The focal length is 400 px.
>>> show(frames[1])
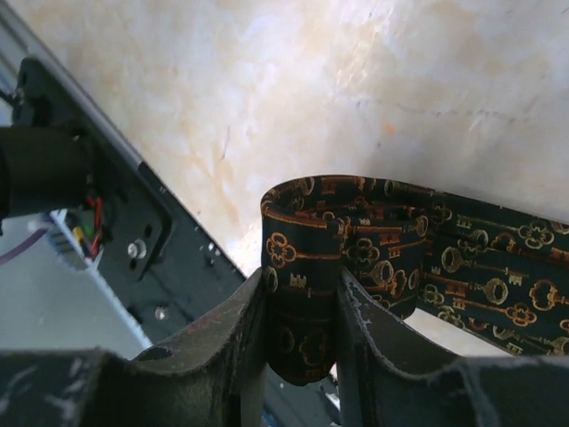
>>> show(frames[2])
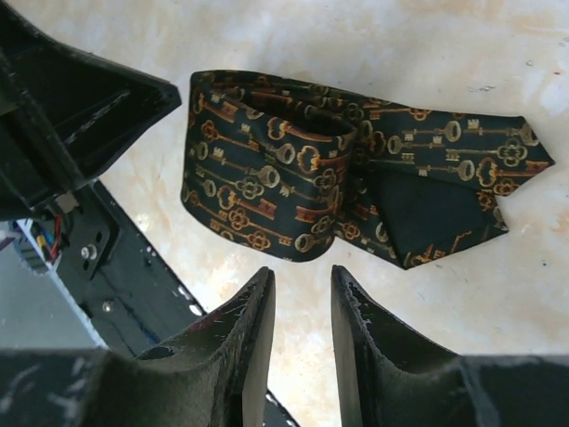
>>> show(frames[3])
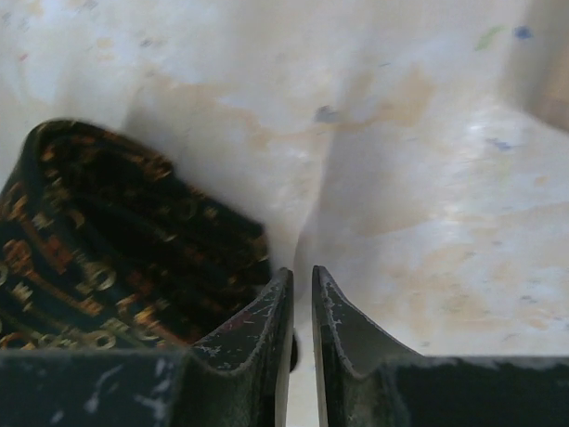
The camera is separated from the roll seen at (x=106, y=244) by 13 centimeters.
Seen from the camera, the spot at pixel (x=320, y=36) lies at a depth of 13 centimeters.
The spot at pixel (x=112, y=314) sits 12 centimeters from the camera.
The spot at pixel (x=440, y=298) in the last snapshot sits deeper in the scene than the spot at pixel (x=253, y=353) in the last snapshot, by 8 centimeters.
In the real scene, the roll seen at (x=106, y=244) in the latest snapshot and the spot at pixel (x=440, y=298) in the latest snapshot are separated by 12 centimeters, point to point.
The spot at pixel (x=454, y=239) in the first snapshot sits 16 centimeters from the camera.
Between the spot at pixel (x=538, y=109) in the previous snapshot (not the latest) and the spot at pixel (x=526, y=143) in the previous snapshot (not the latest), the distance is 2 centimeters.
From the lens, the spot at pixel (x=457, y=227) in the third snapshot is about 14 centimeters away.
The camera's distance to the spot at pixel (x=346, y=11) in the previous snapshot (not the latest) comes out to 21 centimeters.
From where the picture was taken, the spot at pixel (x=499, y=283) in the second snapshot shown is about 19 centimeters away.
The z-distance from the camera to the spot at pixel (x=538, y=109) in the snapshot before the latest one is 17 centimeters.
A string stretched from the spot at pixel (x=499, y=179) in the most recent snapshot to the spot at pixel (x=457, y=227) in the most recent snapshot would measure 2 centimeters.
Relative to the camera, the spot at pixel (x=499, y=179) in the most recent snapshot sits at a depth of 13 centimeters.
